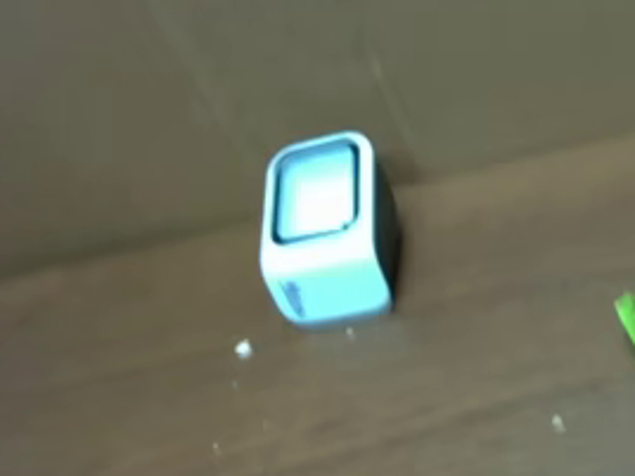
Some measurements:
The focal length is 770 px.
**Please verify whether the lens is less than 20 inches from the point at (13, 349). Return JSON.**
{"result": false}

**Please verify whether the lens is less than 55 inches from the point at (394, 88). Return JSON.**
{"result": true}

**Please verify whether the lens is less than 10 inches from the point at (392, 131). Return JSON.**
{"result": false}

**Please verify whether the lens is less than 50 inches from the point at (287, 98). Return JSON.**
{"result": true}

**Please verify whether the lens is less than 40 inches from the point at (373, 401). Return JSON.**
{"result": true}

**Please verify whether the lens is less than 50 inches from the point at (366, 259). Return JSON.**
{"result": true}

